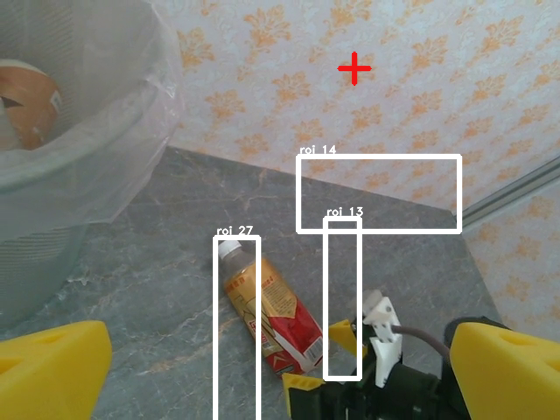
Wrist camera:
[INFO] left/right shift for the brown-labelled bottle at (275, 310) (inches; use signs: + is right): -0.2
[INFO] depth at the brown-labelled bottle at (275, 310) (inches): 15.6
